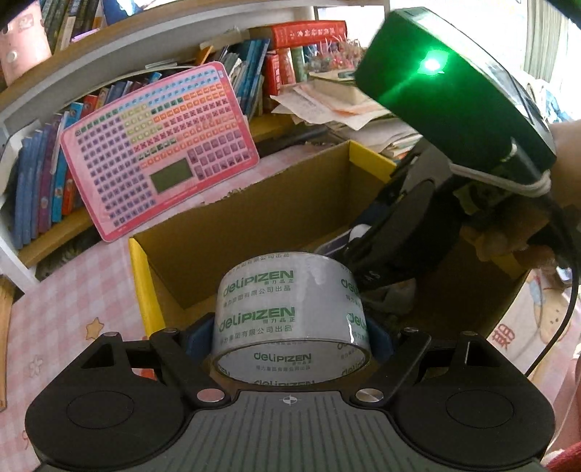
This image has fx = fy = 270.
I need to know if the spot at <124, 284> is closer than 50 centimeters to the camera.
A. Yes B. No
A
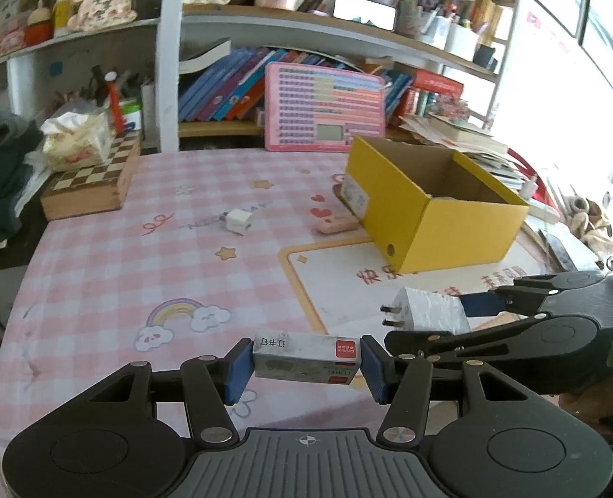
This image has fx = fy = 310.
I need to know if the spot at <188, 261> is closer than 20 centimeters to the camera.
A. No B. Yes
A
